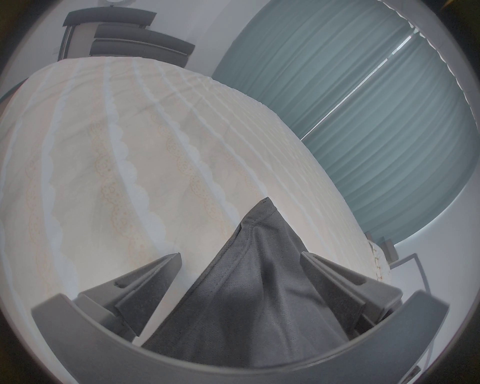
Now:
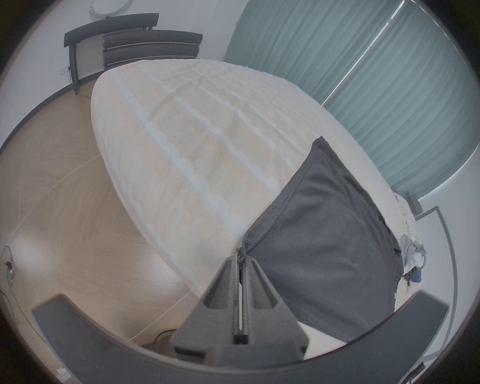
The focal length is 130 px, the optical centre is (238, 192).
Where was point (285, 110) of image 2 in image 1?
[218, 135]
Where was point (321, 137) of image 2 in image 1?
[269, 199]
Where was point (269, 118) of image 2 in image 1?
[133, 153]
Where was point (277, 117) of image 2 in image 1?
[164, 150]
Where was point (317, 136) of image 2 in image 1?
[270, 189]
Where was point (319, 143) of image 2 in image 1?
[257, 219]
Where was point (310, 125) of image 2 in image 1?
[264, 165]
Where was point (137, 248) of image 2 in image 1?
out of view
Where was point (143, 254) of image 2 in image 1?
out of view
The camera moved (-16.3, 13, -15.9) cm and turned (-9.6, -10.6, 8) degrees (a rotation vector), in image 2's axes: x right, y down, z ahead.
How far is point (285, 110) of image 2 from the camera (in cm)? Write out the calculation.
In image 1: (218, 135)
Lens distortion: too large to triangulate
Estimated depth ≈ 36.0 cm
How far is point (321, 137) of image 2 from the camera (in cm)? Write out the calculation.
In image 1: (269, 199)
Lens distortion: too large to triangulate
Estimated depth ≈ 32.0 cm
